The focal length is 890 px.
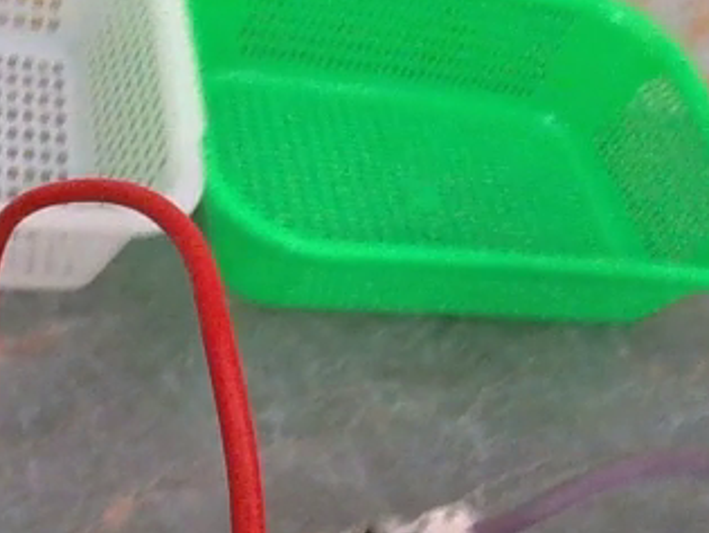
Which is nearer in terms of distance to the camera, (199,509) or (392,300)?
(199,509)

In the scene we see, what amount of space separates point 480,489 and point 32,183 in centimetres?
30.2

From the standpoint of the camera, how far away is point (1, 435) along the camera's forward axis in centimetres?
40.2

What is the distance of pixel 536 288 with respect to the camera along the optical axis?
514 millimetres

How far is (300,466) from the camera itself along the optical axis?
0.454 metres

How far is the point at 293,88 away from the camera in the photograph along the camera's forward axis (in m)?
0.625

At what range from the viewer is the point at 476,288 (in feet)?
1.649

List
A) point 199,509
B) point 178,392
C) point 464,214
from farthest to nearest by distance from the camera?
point 464,214 → point 178,392 → point 199,509

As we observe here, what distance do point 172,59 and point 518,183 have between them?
29.9cm

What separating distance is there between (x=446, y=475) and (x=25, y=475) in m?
0.222

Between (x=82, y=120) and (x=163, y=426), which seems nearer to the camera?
(x=163, y=426)

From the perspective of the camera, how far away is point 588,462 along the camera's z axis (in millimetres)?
527

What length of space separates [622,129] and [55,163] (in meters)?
0.409

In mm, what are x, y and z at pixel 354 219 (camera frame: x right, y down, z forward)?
(-1, -30, 570)

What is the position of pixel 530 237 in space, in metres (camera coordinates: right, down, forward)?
(0.118, -0.019, 0.622)

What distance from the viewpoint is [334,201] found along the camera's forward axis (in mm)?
574

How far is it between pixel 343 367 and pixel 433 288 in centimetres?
6.7

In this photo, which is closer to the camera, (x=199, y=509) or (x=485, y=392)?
(x=199, y=509)

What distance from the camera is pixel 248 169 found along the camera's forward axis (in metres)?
0.562

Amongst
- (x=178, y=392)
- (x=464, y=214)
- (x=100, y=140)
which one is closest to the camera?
(x=178, y=392)

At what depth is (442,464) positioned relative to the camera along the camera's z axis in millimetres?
488

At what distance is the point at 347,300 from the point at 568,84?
0.303 metres

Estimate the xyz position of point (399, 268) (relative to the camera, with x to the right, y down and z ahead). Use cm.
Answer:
(2.2, 0.1, 45.7)
